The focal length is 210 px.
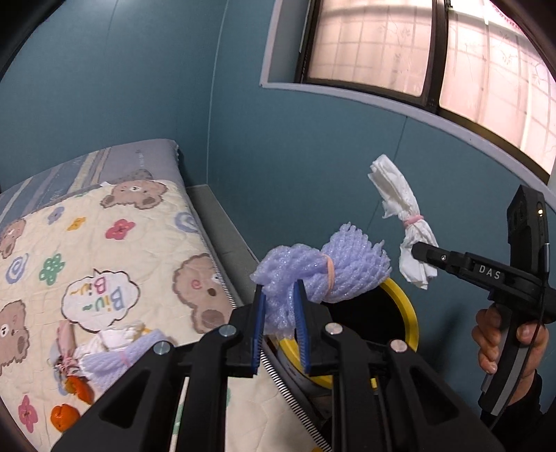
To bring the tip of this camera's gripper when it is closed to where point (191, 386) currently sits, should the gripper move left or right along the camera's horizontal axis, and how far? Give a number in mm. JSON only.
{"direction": "left", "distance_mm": 26}

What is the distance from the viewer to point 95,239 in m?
0.383

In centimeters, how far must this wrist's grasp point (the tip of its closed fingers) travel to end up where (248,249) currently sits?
111.8

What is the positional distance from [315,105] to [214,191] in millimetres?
1238

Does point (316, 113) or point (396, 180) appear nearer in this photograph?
point (396, 180)

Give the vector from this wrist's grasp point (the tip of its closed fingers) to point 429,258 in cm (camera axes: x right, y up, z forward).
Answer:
(14.5, 1.4, 3.6)

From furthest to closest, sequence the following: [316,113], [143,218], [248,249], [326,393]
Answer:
[248,249] → [316,113] → [143,218] → [326,393]

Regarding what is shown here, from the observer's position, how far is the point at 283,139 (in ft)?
2.429

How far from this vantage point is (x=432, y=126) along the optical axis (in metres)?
0.300

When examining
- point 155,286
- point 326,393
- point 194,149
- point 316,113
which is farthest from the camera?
point 194,149

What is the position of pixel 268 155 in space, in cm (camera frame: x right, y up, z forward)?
(-3.9, 33.3, 84.6)

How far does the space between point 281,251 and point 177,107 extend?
1.664 metres

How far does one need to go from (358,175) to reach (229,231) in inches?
38.99

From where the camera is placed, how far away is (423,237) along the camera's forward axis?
0.182m

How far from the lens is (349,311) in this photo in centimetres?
45.3

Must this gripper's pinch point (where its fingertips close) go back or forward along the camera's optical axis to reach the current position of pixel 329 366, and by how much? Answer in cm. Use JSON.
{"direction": "back", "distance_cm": 6.6}

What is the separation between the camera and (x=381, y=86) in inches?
20.28

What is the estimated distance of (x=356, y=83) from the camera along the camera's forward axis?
0.576 meters

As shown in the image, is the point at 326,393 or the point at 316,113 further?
the point at 316,113

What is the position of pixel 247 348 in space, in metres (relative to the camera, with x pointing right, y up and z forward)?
(-0.012, -0.043, 0.072)

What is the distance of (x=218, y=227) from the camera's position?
4.443 ft

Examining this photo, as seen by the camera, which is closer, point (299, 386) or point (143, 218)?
point (299, 386)

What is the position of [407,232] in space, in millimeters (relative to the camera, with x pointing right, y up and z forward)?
(134, 4, 192)

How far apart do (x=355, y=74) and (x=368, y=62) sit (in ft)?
0.247

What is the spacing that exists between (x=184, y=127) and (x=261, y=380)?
5.569ft

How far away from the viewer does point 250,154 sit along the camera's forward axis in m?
0.989

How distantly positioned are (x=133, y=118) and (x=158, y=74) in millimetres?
367
